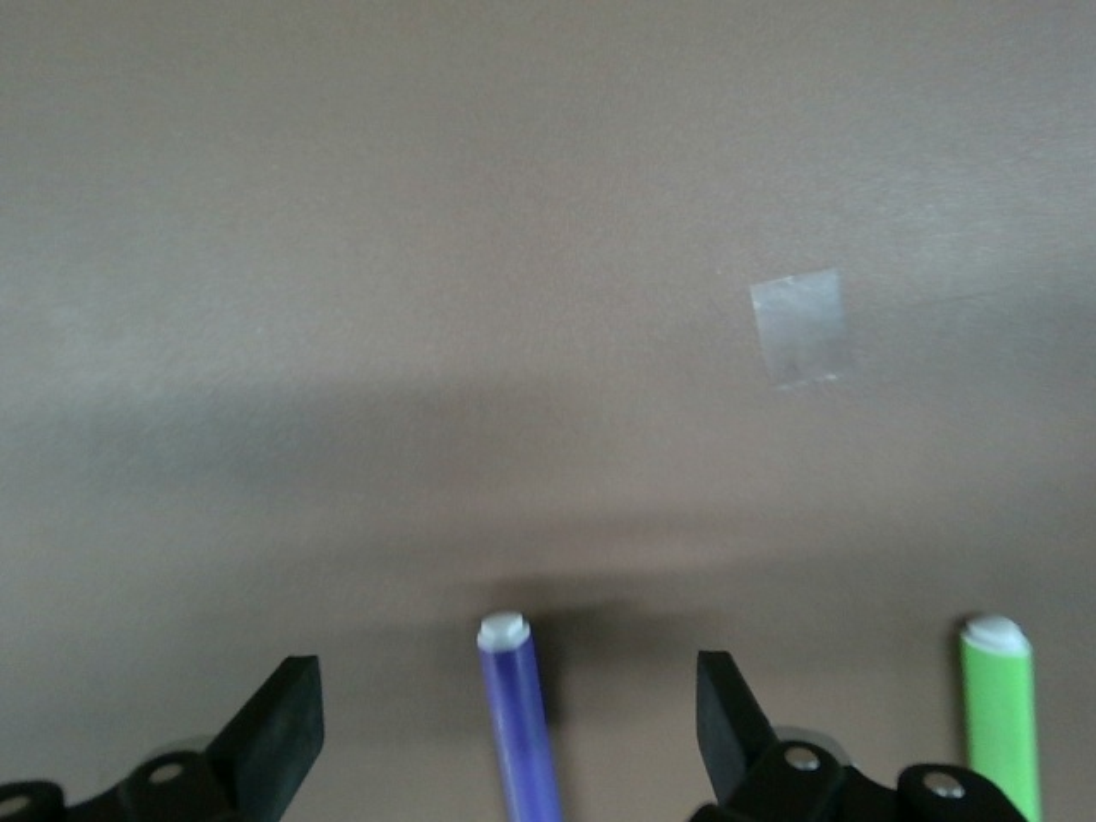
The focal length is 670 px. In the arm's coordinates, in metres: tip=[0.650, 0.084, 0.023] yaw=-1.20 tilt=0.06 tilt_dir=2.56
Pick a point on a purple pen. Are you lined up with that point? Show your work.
Purple pen: pixel (504, 641)
Going straight down, the gripper lands at: (523, 618)
Error right in the image ~ -0.005 m
Error up in the image ~ -0.005 m
Image right, in the arm's axes = (cos(yaw), sin(yaw)) = (cos(-1.20), sin(-1.20)) = (0.362, -0.932)
Image up, in the arm's axes = (-sin(yaw), cos(yaw)) = (0.932, 0.362)
Move = error right * image right + error up * image up = -0.005 * (0.362, -0.932) + (-0.005) * (0.932, 0.362) = (-0.006, 0.003) m
New position = tip + move = (0.650, 0.084) + (-0.006, 0.003) = (0.644, 0.087) m
Length of the move = sqrt((-0.006)**2 + 0.003**2) = 0.007 m
Lined up (within 0.02 m)? 0.007 < 0.02, so yes
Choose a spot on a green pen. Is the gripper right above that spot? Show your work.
Green pen: pixel (999, 680)
Going straight down, the gripper lands at: (523, 618)
Error right in the image ~ 0.136 m
Error up in the image ~ -0.017 m
Image right, in the arm's axes = (cos(yaw), sin(yaw)) = (cos(-1.20), sin(-1.20)) = (0.362, -0.932)
Image up, in the arm's axes = (-sin(yaw), cos(yaw)) = (0.932, 0.362)
Move = error right * image right + error up * image up = 0.136 * (0.362, -0.932) + (-0.017) * (0.932, 0.362) = (0.033, -0.133) m
New position = tip + move = (0.650, 0.084) + (0.033, -0.133) = (0.683, -0.049) m
Length of the move = sqrt(0.033**2 + (-0.133)**2) = 0.137 m
Lined up (within 0.02 m)? 0.137 >= 0.02, so no
